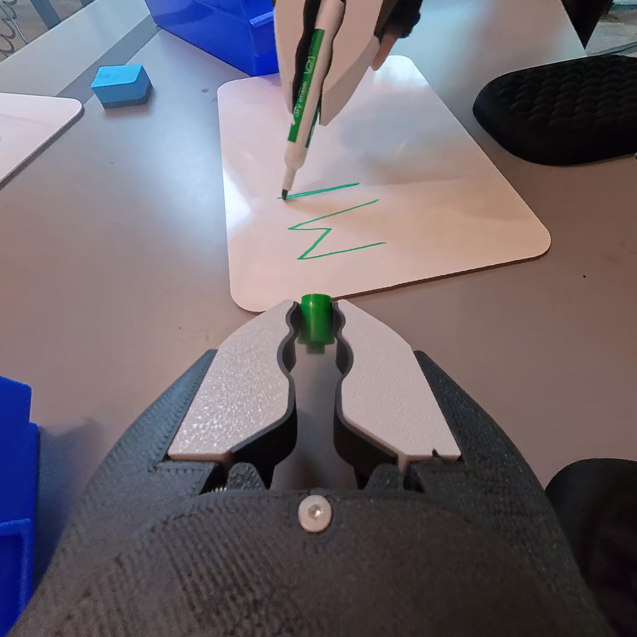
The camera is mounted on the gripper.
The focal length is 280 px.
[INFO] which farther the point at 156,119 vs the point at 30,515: The point at 156,119.
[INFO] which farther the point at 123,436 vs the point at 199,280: The point at 199,280.
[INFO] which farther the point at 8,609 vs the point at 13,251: The point at 13,251.
